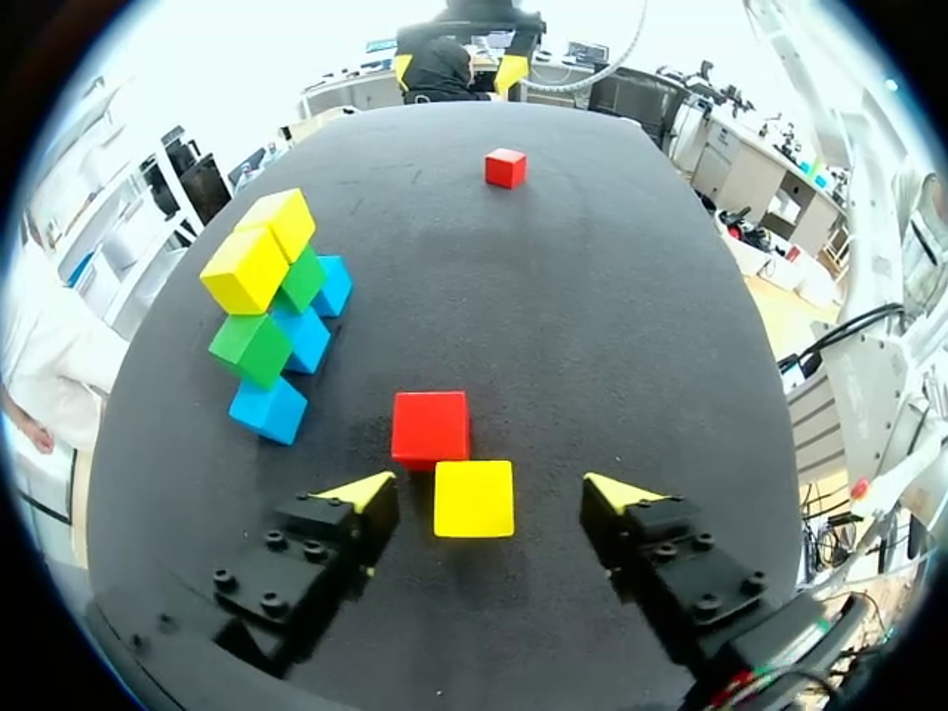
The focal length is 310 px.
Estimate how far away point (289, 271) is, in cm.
13.4
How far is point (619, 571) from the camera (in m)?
0.07
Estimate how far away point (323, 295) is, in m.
0.17
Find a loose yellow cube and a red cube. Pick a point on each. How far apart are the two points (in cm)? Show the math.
Loose yellow cube: pixel (474, 499), depth ≈ 11.0 cm
Red cube: pixel (431, 427), depth ≈ 12.5 cm
Gap in the image plane ≈ 3.1 cm
Depth gap = 12.5 − 11.0 = 1.5 cm
Straight-line distance = √(gap in the image plane² + depth gap²) = √(3.1² + 1.5²) = 3.4 cm
